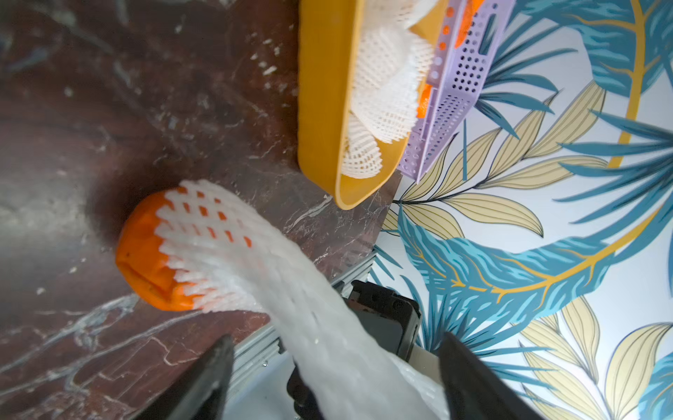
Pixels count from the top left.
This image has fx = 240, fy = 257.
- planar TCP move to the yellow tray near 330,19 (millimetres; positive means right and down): -3, -124
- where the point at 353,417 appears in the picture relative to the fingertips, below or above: below
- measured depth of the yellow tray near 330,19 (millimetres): 160
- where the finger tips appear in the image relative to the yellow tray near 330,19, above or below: below
